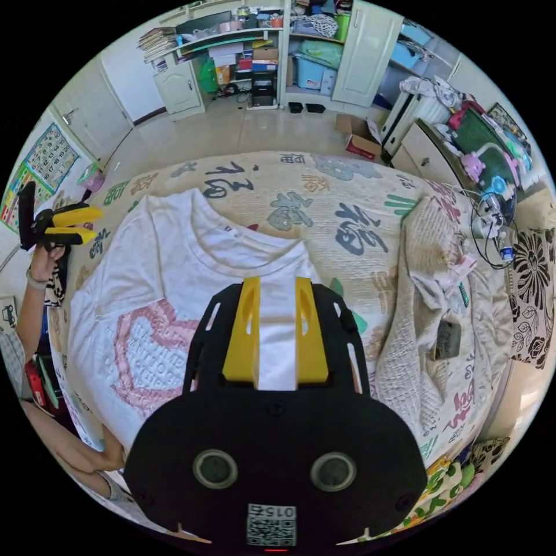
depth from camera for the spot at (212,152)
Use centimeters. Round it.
79 cm.
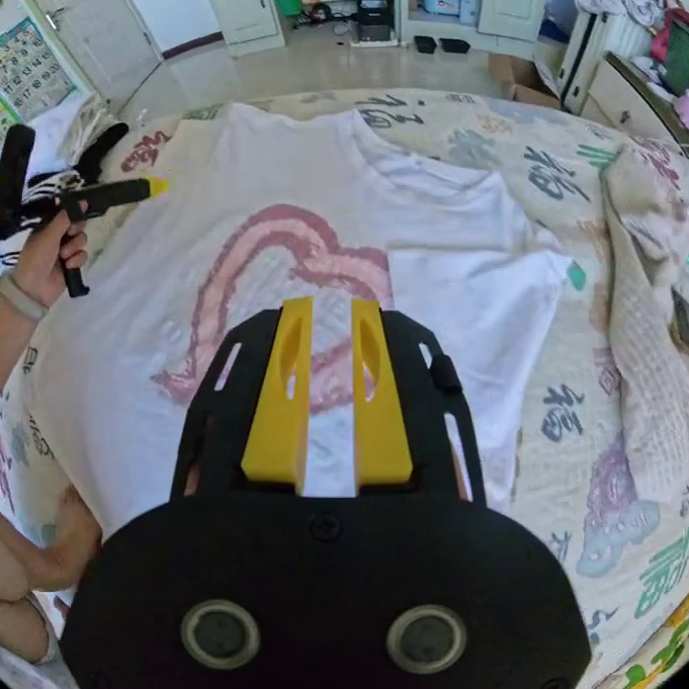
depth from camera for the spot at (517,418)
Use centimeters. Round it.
23 cm.
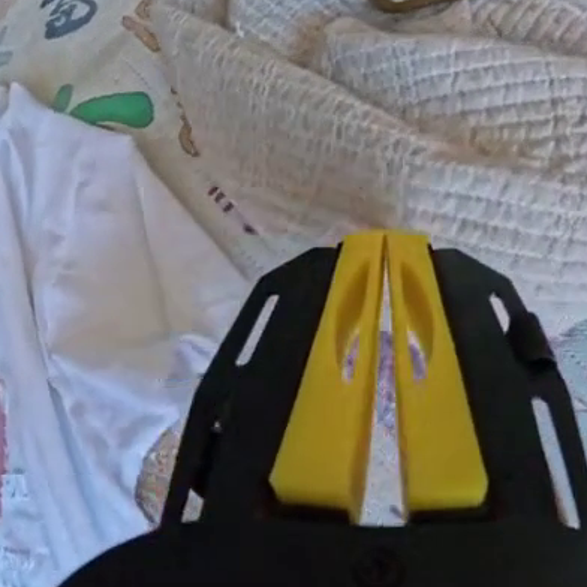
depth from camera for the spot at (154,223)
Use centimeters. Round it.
23 cm.
